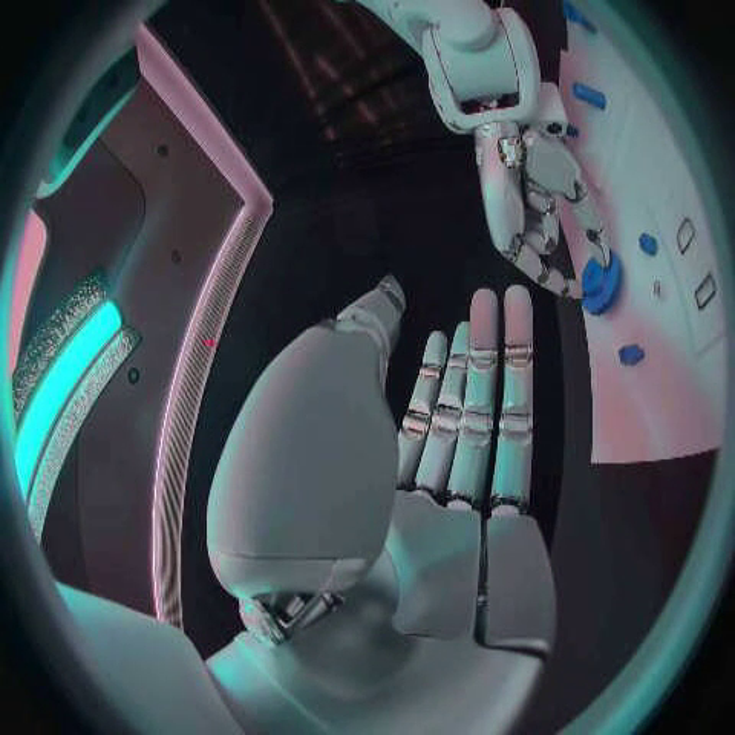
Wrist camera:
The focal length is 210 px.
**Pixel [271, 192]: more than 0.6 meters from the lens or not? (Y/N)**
Y

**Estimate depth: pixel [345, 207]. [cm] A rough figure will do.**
about 98 centimeters

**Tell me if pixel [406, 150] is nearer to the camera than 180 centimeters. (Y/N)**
Y

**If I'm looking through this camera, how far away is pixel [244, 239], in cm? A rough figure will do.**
about 120 centimeters

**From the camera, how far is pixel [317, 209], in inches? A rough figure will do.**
about 42 inches

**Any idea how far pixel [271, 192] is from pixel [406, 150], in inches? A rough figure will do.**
about 42 inches

